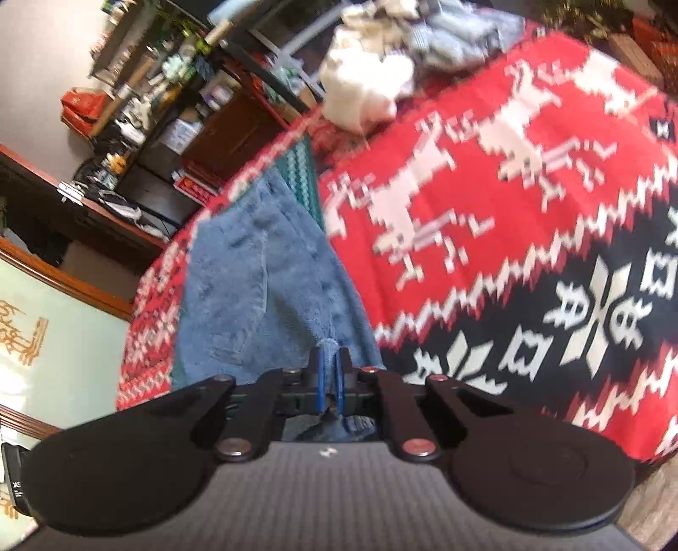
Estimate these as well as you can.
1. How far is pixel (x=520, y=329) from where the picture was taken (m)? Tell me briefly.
The camera sees pixel (x=520, y=329) at a depth of 0.149 meters.
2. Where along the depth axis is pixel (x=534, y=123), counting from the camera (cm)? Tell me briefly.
In camera coordinates, pixel (x=534, y=123) has a depth of 18.4 centimeters.
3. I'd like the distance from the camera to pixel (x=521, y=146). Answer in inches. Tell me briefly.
Looking through the camera, pixel (x=521, y=146) is about 7.4 inches away.
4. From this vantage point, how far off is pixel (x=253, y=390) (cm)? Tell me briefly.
From the viewpoint of this photo, pixel (x=253, y=390) is 8.3 centimeters away.
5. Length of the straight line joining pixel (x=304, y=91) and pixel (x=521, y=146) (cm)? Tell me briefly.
From pixel (x=304, y=91) to pixel (x=521, y=146) it is 137.9 centimeters.
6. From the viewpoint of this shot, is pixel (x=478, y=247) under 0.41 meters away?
Yes.
